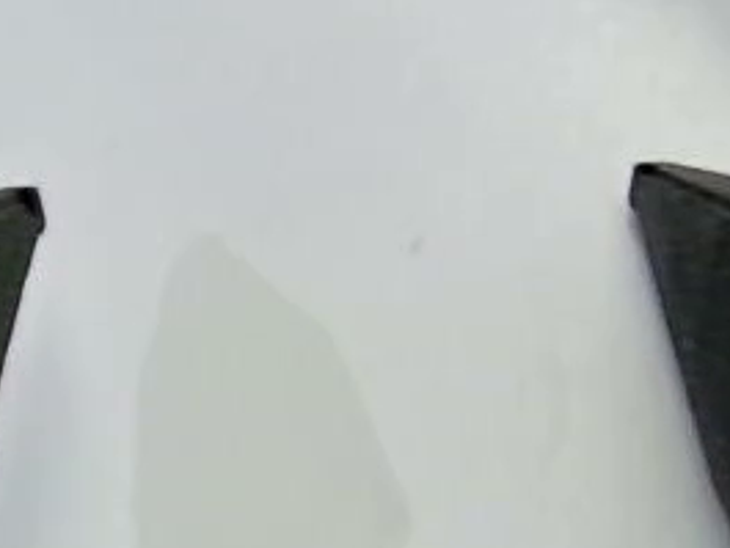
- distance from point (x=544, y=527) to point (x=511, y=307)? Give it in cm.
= 2.6
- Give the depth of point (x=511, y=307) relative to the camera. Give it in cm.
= 10.8
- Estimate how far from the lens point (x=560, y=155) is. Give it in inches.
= 4.5
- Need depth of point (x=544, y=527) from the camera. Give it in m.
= 0.097
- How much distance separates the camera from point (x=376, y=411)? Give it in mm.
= 105
